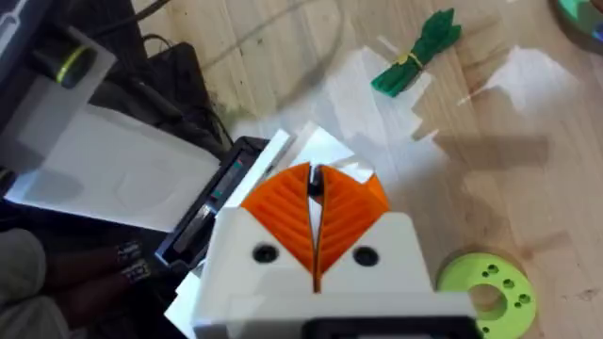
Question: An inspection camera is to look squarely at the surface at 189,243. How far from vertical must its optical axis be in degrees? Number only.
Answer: 51

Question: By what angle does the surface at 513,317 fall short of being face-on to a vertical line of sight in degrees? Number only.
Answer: 2

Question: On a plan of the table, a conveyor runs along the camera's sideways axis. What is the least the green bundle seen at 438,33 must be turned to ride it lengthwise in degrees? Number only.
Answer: 43

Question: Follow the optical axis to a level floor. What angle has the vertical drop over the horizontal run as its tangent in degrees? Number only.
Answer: 72

